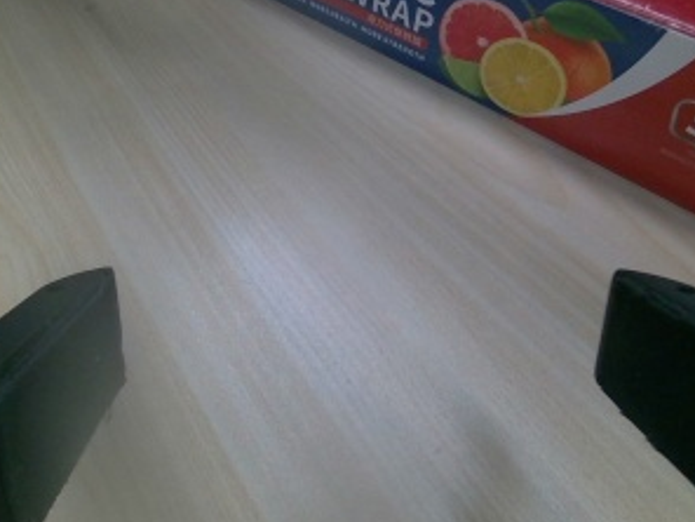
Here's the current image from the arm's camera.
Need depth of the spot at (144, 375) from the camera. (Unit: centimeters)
13.9 cm.

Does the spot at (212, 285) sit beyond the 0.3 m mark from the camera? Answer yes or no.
No.

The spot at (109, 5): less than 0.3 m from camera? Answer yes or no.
Yes.

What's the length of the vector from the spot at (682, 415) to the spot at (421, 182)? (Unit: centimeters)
11.1 cm.

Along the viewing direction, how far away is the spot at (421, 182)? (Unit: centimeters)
17.6 cm.

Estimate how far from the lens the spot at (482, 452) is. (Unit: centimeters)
13.2 cm.

